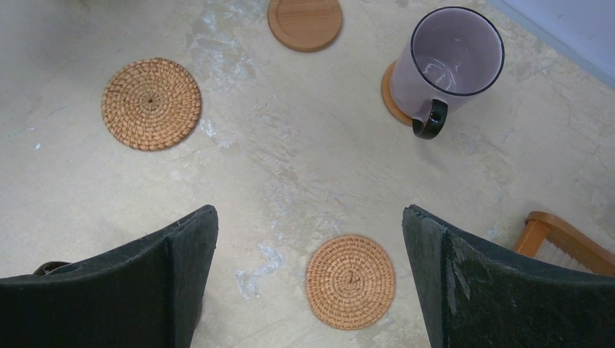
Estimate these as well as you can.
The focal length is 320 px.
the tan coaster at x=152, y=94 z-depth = 13.8 inches
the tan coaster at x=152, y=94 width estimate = 4.3 inches
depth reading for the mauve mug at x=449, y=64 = 14.2 inches
